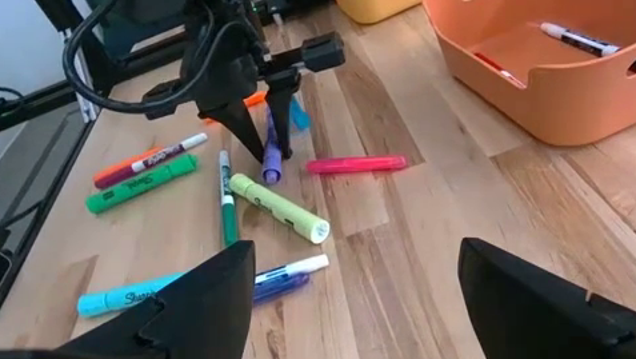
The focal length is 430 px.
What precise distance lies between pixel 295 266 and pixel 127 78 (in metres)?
0.594

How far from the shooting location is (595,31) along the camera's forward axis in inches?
15.47

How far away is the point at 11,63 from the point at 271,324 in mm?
3591

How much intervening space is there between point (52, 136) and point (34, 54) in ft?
1.989

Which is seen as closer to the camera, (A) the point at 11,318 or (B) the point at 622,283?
(B) the point at 622,283

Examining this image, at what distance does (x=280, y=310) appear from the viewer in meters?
0.294

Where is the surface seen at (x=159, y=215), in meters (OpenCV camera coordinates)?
(-0.155, 0.035, 0.423)

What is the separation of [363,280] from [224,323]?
0.217 meters

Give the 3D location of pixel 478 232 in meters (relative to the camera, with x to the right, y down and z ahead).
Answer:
(0.107, 0.036, 0.287)

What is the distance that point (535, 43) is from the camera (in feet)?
1.383

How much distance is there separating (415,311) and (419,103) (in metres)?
0.221

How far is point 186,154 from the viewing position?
1.621ft

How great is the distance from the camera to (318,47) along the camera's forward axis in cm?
38.3

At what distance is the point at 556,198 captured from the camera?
11.28 inches

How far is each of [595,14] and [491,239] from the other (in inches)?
10.22

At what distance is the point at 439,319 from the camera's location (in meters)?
0.252

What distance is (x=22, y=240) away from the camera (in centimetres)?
47.1

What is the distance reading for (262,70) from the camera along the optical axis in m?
0.395

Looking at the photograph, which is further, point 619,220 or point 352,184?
point 352,184

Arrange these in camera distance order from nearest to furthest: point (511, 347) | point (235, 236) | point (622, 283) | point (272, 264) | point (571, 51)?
point (511, 347) → point (622, 283) → point (272, 264) → point (235, 236) → point (571, 51)

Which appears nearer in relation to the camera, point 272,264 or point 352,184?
point 272,264

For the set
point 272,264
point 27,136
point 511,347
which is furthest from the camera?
point 27,136

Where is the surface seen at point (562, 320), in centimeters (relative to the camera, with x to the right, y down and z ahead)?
(3.8, 2.2, 6.7)
